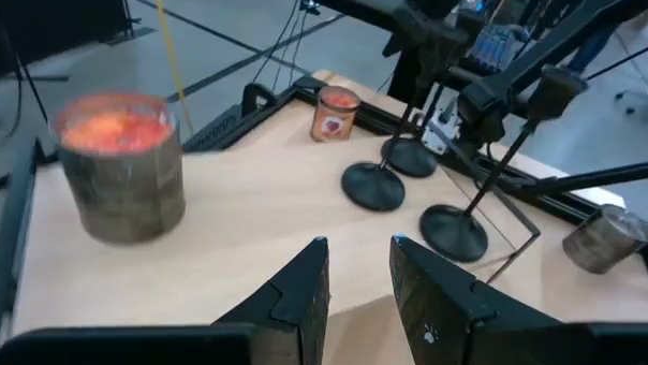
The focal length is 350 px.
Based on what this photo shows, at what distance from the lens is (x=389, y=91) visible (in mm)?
1044

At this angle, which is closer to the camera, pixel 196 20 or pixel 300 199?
pixel 300 199

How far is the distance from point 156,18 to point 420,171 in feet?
10.192

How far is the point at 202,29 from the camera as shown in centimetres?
285.5

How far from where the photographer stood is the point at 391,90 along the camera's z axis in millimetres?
1039

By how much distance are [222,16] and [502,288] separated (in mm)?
3327

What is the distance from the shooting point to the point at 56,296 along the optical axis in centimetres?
22.0

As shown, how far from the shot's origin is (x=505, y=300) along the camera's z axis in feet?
0.213

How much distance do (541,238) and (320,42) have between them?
2934mm

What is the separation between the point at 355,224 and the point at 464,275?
24.9 cm

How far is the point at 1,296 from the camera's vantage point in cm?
21.2

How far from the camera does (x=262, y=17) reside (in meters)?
3.315

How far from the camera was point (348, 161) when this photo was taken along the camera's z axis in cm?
39.3

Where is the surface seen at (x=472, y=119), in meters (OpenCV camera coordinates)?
(0.268, -0.113, 0.626)

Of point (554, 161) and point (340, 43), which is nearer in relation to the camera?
point (554, 161)

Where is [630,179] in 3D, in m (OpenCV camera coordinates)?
(0.497, -0.004, 0.557)

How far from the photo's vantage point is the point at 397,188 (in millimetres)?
359

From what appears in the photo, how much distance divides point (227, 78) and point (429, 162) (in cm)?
222.9

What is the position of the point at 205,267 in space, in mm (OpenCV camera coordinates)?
(-89, 64, 260)

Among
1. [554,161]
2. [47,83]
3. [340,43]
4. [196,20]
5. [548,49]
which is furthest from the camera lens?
[340,43]

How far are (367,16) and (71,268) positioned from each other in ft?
3.097

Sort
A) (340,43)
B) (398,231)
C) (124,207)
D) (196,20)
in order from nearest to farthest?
(124,207) → (398,231) → (196,20) → (340,43)

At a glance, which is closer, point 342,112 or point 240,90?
point 342,112
